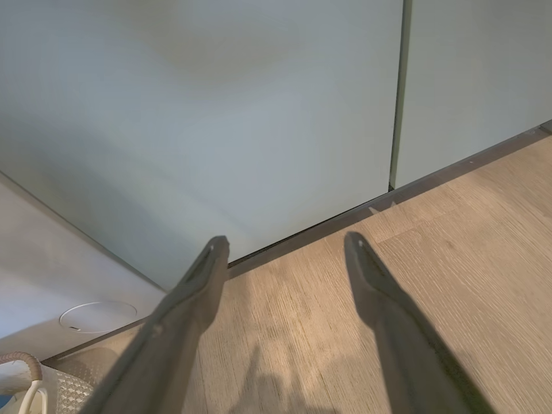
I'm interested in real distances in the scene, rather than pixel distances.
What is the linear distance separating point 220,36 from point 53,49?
0.126 m

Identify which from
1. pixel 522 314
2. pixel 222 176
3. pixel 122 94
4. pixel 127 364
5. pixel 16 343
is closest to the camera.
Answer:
pixel 127 364

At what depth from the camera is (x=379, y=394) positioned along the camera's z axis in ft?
1.272

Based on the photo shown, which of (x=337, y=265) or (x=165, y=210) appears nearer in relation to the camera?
(x=165, y=210)

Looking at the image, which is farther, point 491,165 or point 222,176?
point 491,165

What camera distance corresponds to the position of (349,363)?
421mm

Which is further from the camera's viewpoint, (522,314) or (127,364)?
(522,314)

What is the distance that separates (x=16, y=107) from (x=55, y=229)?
14.9 centimetres

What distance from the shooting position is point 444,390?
0.187 feet

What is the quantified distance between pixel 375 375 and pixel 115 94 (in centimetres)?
47.5

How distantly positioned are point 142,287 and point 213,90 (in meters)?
0.340

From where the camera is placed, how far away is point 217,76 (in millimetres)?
259

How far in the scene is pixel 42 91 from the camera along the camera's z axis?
223 millimetres

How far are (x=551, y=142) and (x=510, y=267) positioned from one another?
34.0cm

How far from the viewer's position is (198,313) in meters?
0.080

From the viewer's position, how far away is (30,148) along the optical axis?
251 mm

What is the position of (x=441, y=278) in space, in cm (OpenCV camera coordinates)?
(28.1, 12.2, 46.0)

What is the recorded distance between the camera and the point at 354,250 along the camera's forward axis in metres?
0.094

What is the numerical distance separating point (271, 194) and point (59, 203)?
243 millimetres

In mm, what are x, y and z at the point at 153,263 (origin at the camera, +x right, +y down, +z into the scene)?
(-179, 84, 419)

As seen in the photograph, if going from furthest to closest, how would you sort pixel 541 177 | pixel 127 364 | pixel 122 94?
pixel 541 177 → pixel 122 94 → pixel 127 364

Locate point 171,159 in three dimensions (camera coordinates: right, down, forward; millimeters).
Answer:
(-112, -50, 305)

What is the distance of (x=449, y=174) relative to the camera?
22.91 inches
